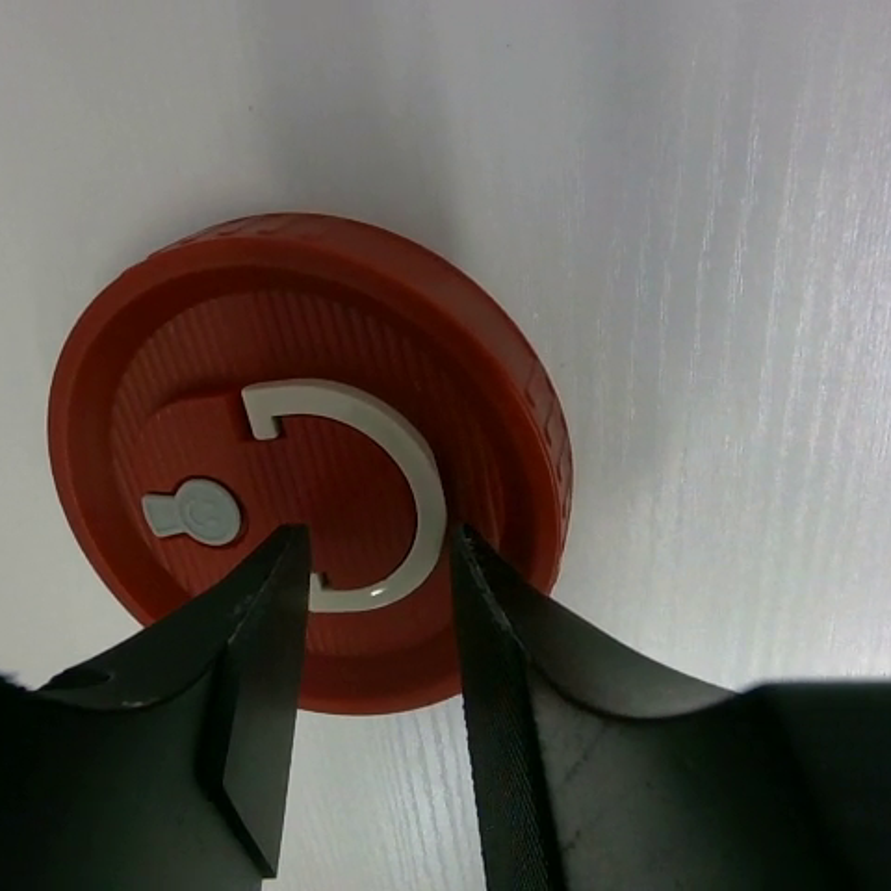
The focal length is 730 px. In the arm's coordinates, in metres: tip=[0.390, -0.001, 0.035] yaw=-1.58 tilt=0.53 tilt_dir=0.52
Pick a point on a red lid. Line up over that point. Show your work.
Red lid: pixel (333, 310)
Where the gripper would land: (377, 534)
Offset right in the picture ≈ -0.009 m
Offset up in the picture ≈ 0.046 m
Picture right, in the arm's axes = (cos(yaw), sin(yaw)) = (cos(-1.58), sin(-1.58)) = (-0.009, -1.000)
Picture up, in the arm's axes = (-sin(yaw), cos(yaw)) = (1.000, -0.009)
Move = offset right × picture right + offset up × picture up = -0.009 × (-0.009, -1.000) + 0.046 × (1.000, -0.009) = (0.046, 0.009) m
Goal = tip + move = (0.390, -0.001) + (0.046, 0.009) = (0.436, 0.008) m
Distance to move = √(0.046² + 0.009²) = 0.047 m
Lined up to begin with (within 0.02 m)? 0.047 ≥ 0.02, so no
